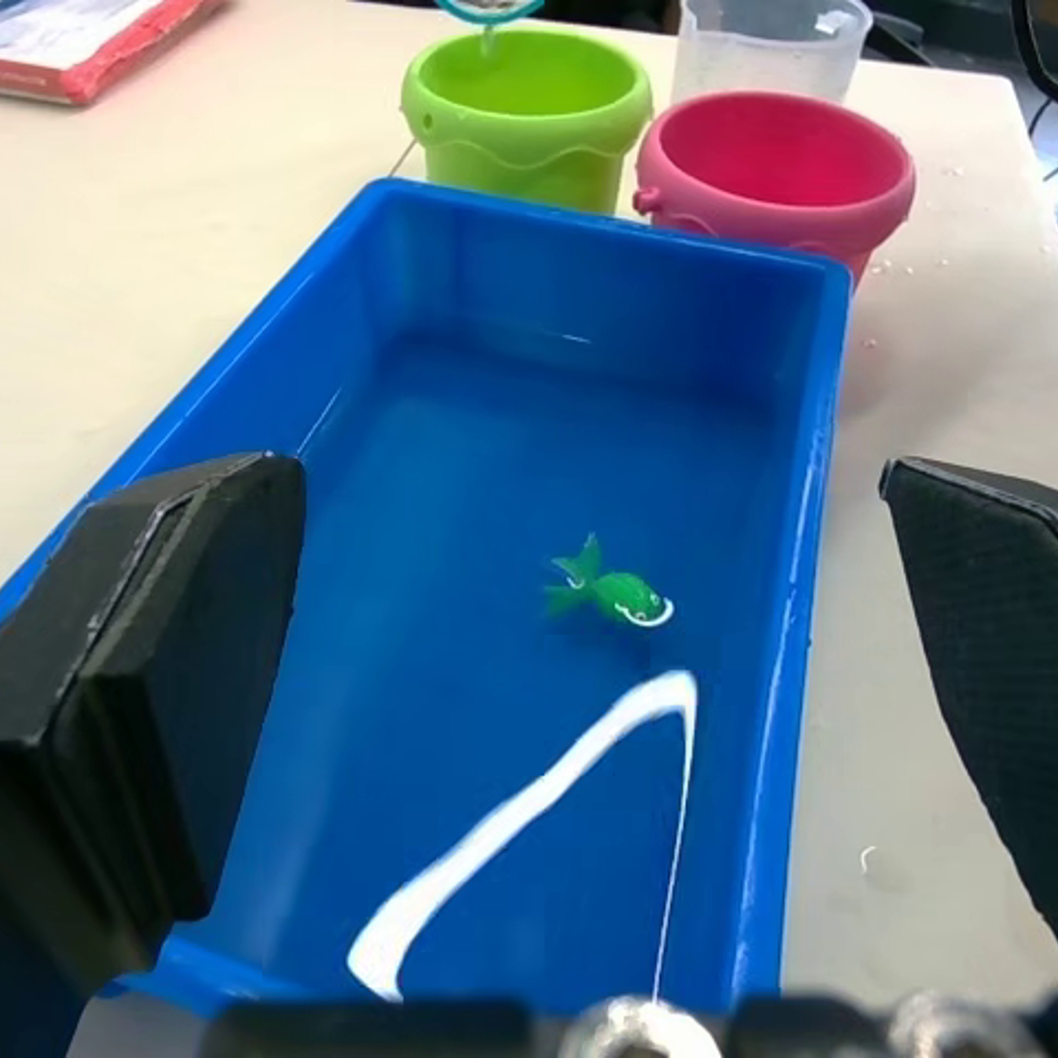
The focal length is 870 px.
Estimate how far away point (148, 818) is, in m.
0.064
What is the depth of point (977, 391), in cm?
40.4
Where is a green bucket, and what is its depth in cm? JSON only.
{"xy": [497, 126], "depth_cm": 36.6}
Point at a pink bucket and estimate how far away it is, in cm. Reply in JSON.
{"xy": [761, 166], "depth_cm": 40.8}
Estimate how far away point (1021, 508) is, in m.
0.076
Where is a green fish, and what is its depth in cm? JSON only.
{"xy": [620, 596], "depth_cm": 28.4}
